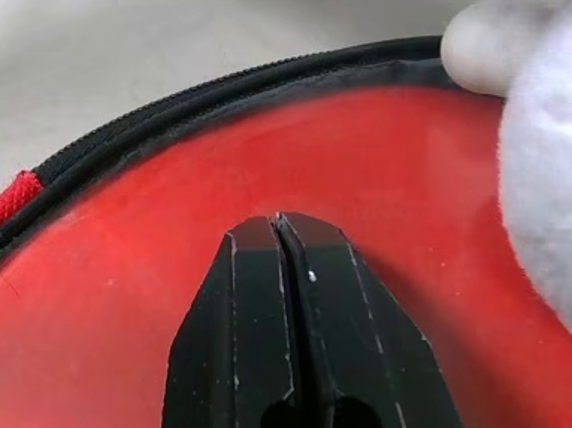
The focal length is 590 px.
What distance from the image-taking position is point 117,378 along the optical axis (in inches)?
3.82

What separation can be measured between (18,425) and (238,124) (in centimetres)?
7.0

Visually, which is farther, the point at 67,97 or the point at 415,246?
the point at 67,97

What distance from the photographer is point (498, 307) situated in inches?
3.95

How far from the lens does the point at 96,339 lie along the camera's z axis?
10.1 cm

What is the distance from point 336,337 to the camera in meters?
0.07

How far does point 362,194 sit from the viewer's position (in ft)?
0.36

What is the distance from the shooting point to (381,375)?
65 mm

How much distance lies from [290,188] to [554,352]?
4.9 centimetres

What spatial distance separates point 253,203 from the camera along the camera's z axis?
0.365ft

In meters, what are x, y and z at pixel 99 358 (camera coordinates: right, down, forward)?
(-0.032, 0.025, 0.099)

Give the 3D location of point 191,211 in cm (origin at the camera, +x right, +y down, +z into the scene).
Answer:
(-1.8, -0.1, 11.1)

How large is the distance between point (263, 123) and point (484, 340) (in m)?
0.06

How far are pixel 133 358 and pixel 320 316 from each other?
4.2 centimetres

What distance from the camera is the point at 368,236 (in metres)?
0.11

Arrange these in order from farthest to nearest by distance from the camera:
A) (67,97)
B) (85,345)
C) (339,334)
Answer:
(67,97)
(85,345)
(339,334)

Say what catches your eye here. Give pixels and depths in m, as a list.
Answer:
- black zip edging (182, 114): 0.125 m
